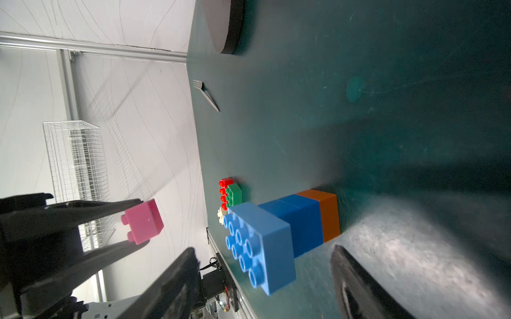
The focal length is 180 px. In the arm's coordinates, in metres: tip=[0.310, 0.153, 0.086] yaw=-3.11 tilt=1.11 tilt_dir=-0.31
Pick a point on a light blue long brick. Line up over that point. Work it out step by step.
Light blue long brick: pixel (259, 246)
Going straight down, the gripper lands at: (259, 259)
Gap right in the image ≈ 0.000 m
Gap up in the image ≈ 0.008 m
Image right, in the arm's axes = (cos(yaw), sin(yaw)) = (cos(-3.11), sin(-3.11)) = (-1.000, -0.032)
Image up, in the arm's axes = (-sin(yaw), cos(yaw)) = (0.032, -1.000)
Move = gap right · image right + gap up · image up = 0.000 · (-1.000, -0.032) + 0.008 · (0.032, -1.000) = (0.000, -0.008) m
New position = tip + move = (0.310, 0.153) + (0.000, -0.008) = (0.310, 0.145) m
Length of the move = √(0.000² + (-0.008)²) = 0.008 m
Lined up to begin with (within 0.02 m)? 0.008 < 0.02, so yes
